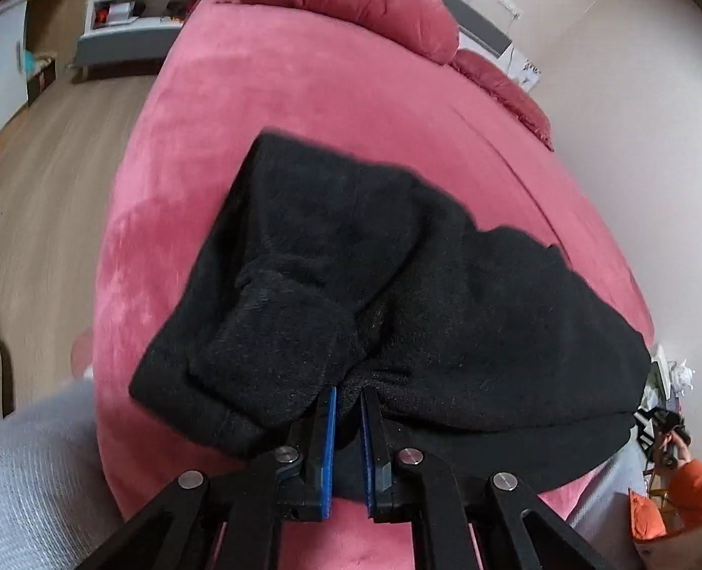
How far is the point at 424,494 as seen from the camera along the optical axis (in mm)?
59

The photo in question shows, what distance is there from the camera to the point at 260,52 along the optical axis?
0.353 m

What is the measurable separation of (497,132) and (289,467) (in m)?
0.816

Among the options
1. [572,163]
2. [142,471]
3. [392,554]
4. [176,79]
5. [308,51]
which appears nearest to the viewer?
[142,471]

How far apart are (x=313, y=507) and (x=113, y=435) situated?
0.116 metres

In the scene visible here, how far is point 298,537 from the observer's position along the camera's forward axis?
11.8 centimetres

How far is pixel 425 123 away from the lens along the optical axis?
408 millimetres

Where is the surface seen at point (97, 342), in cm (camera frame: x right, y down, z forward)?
(-14.1, 2.9, 12.7)

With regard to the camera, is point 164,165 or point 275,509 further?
point 164,165

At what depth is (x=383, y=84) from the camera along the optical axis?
439 mm

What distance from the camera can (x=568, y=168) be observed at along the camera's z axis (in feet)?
5.859

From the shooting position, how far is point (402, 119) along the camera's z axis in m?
0.380

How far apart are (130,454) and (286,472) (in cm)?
10.0

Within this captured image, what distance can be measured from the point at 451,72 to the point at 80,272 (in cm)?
138.3

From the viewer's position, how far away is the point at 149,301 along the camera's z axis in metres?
0.150

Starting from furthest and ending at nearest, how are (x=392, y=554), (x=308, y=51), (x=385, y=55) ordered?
(x=385, y=55), (x=308, y=51), (x=392, y=554)

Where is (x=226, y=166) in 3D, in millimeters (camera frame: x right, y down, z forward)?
(-96, -95, 216)

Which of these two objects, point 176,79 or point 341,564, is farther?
point 176,79

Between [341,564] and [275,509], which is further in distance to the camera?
[341,564]

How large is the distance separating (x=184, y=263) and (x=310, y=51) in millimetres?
464

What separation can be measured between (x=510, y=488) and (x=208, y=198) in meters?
0.229

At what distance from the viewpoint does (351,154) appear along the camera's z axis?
0.907ft

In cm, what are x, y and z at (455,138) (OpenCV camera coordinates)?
(16.6, -23.6, 43.5)
